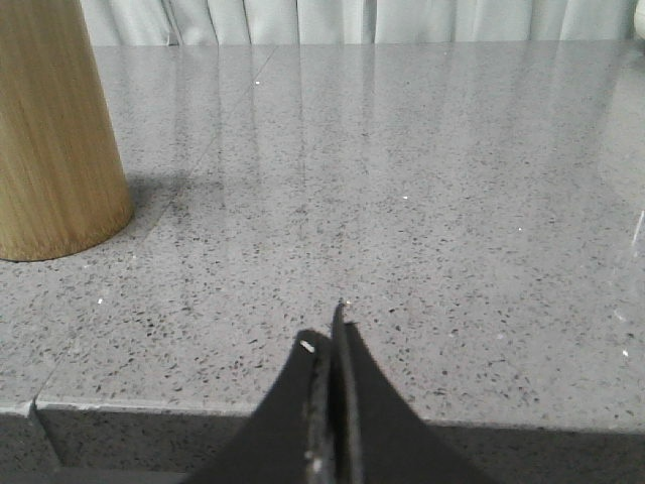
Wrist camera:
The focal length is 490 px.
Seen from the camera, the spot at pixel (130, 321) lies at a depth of 22.1 cm.
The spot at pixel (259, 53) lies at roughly 67.8 cm from the camera.
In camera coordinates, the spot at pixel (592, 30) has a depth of 68.9 cm.
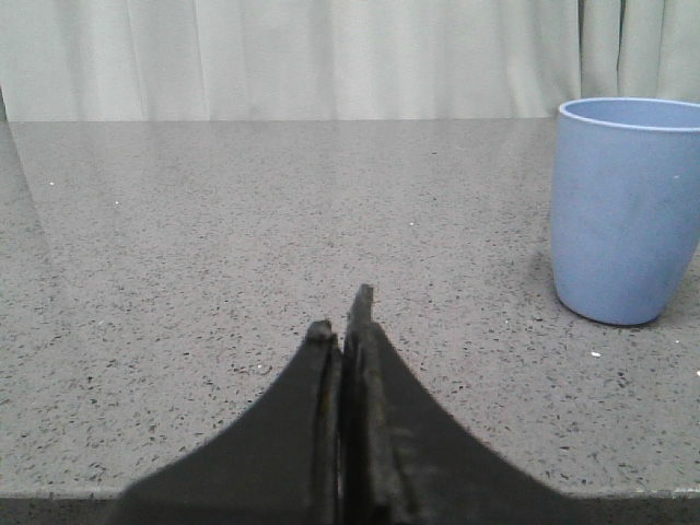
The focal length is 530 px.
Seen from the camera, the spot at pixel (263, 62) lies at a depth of 73.4 cm.
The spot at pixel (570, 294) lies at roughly 29.1 cm from the camera.
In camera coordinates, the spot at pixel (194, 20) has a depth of 71.1 cm.
